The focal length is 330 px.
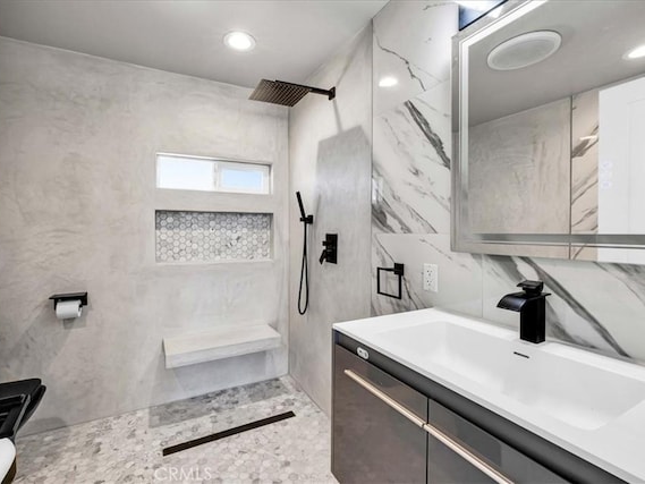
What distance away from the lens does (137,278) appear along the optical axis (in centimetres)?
235

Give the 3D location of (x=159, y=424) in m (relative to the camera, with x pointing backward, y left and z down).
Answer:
(-2.19, 1.13, 1.26)

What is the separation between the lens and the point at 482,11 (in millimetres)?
1329

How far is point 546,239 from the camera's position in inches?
44.9

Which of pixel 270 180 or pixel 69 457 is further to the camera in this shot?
pixel 270 180

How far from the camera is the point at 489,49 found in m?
1.31

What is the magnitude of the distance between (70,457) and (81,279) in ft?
3.53

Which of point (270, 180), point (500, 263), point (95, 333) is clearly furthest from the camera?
point (270, 180)

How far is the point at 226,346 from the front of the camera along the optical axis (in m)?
2.37

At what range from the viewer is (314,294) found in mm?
2542

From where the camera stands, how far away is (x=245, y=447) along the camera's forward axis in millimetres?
1985

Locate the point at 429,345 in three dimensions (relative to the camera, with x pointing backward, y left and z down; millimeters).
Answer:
(-1338, -428, 418)

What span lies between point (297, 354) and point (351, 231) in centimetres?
129

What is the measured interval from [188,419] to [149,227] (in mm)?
1411

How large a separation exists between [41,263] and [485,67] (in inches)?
108

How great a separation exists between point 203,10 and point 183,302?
195 cm

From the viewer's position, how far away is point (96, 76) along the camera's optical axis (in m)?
2.20

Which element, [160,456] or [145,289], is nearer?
[160,456]

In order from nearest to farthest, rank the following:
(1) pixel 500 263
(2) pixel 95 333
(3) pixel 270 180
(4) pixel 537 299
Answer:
(4) pixel 537 299 → (1) pixel 500 263 → (2) pixel 95 333 → (3) pixel 270 180

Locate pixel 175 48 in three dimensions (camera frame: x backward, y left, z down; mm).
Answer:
(-2126, 986, -1289)

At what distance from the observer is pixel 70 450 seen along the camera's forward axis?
75.7 inches

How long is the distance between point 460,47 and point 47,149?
2.49 meters

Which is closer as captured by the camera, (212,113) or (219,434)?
(219,434)
